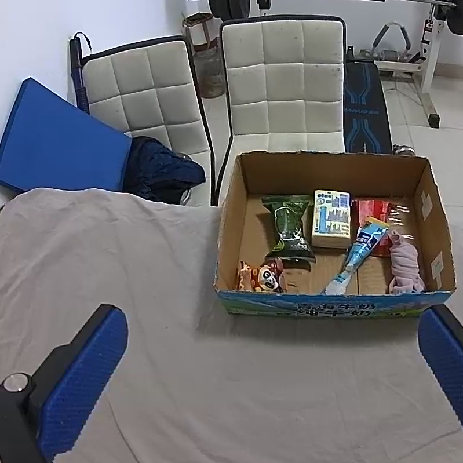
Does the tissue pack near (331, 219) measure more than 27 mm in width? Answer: yes
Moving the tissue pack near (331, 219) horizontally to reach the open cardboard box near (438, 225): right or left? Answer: right
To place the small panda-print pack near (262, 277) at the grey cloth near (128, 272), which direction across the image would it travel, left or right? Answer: left
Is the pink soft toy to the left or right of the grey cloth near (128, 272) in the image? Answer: right
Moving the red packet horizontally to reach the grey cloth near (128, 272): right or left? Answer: left
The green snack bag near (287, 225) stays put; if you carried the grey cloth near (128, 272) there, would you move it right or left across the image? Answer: right
